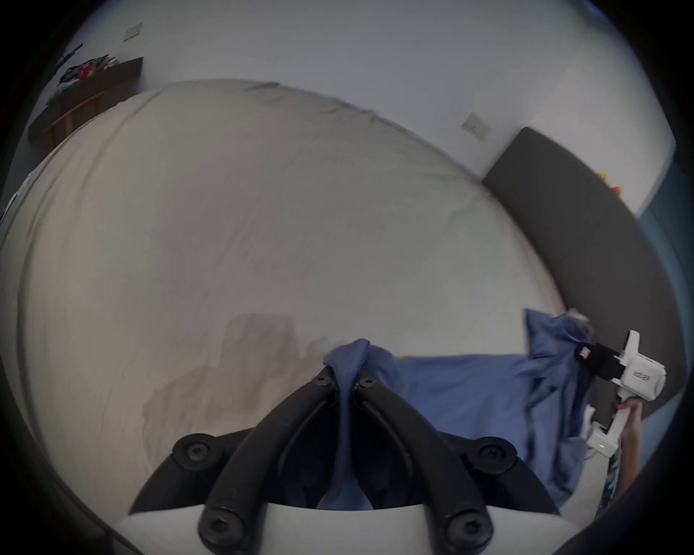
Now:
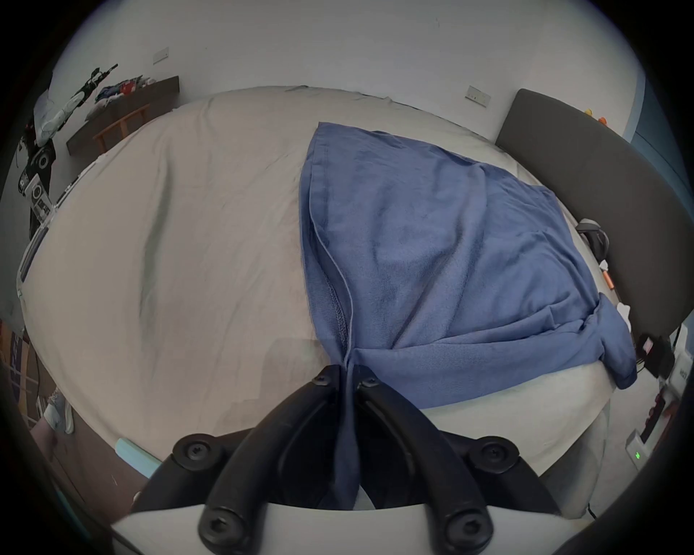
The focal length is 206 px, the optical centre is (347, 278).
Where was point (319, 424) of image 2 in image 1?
on the gripper
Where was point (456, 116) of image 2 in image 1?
[441, 144]
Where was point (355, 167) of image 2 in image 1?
hidden
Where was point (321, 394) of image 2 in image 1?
on the gripper
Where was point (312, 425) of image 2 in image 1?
on the gripper
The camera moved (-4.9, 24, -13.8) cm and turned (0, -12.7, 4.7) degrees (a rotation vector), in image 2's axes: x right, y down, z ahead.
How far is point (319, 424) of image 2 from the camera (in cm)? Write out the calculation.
In image 1: it moves with the camera, so can't triangulate
Depth by eye: about 6.8 cm
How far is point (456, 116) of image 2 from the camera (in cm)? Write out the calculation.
In image 1: (441, 144)
Lens distortion: too large to triangulate
Depth by eye: about 92.5 cm
